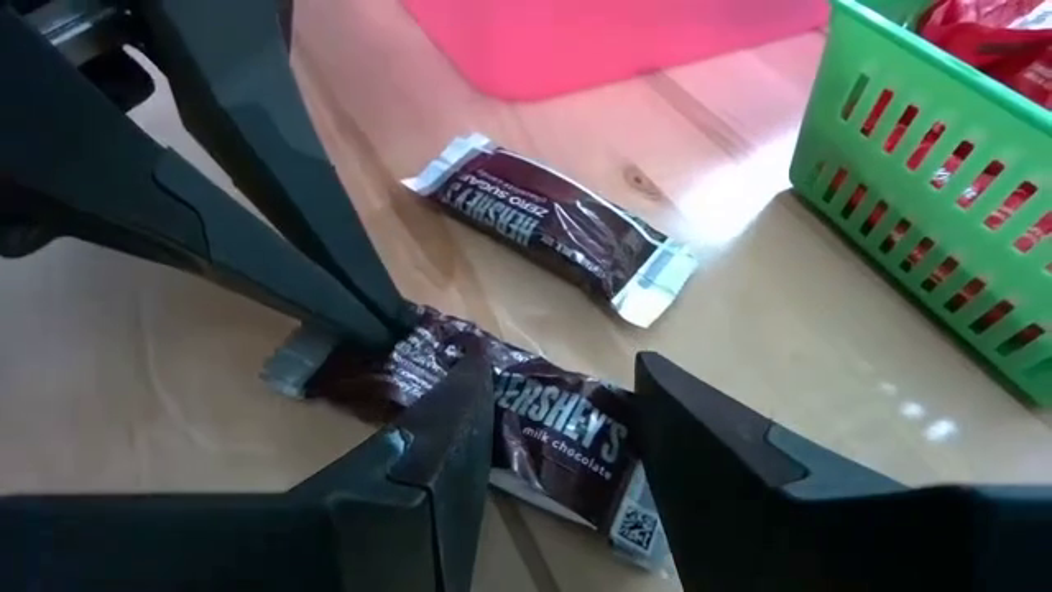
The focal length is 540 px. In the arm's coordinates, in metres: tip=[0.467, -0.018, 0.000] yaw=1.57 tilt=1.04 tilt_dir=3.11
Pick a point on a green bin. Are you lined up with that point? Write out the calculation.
Green bin: pixel (918, 129)
Where the gripper would land, going straight down: (574, 383)
Error right in the picture ≈ 0.079 m
Error up in the picture ≈ 0.051 m
Picture right, in the arm's axes = (cos(yaw), sin(yaw)) = (cos(1.57), sin(1.57)) = (0.001, 1.000)
Picture up, in the arm's axes = (-sin(yaw), cos(yaw)) = (-1.000, 0.001)
Move = error right * picture right + error up * picture up = 0.079 * (0.001, 1.000) + 0.051 * (-1.000, 0.001) = (-0.051, 0.079) m
Target = tip + move = (0.467, -0.018) + (-0.051, 0.079) = (0.416, 0.061) m
Length of the move = sqrt((-0.051)^2 + 0.079^2) = 0.094 m
Lined up (within 0.02 m)? 0.094 >= 0.02, so no
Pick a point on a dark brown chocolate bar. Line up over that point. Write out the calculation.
Dark brown chocolate bar: pixel (502, 191)
Where the gripper would land, going straight down: (574, 383)
Error right in the picture ≈ -0.016 m
Error up in the picture ≈ 0.056 m
Picture right, in the arm's axes = (cos(yaw), sin(yaw)) = (cos(1.57), sin(1.57)) = (0.001, 1.000)
Picture up, in the arm's axes = (-sin(yaw), cos(yaw)) = (-1.000, 0.001)
Move = error right * picture right + error up * picture up = -0.016 * (0.001, 1.000) + 0.056 * (-1.000, 0.001) = (-0.056, -0.016) m
Target = tip + move = (0.467, -0.018) + (-0.056, -0.016) = (0.411, -0.034) m
Length of the move = sqrt((-0.056)^2 + (-0.016)^2) = 0.058 m
Already lined up (within 0.02 m)? 0.058 >= 0.02, so no
